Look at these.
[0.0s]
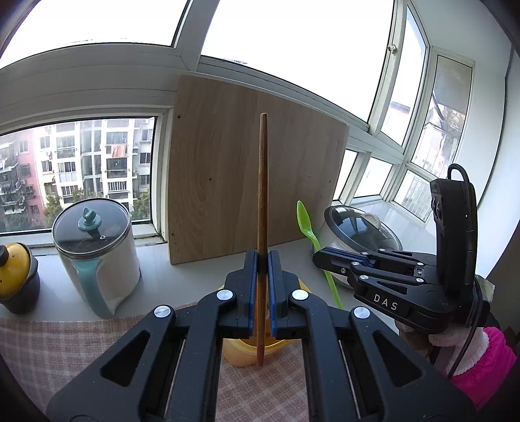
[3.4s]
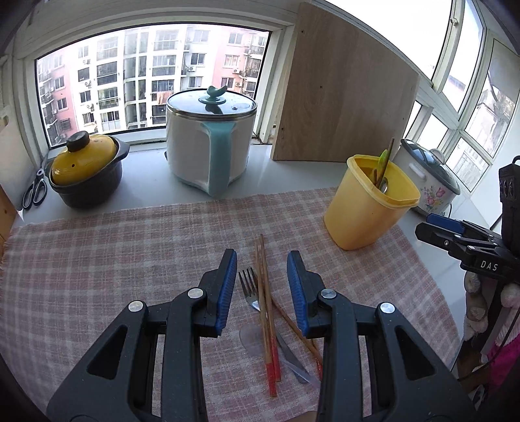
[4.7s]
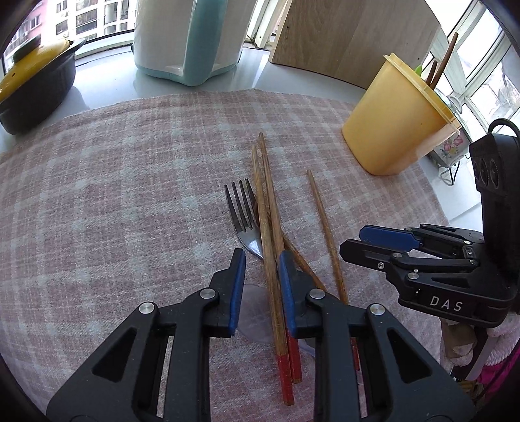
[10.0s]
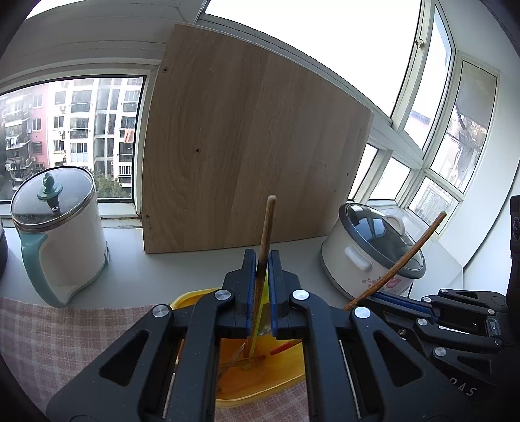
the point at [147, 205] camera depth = 0.301 m.
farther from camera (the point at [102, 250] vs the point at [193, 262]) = The point at [193, 262].
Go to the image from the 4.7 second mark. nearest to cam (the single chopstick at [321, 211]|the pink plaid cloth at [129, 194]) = The pink plaid cloth.
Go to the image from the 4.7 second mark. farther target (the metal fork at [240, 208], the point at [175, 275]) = The metal fork at [240, 208].
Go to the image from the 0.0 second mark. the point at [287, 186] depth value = 0.537 m.
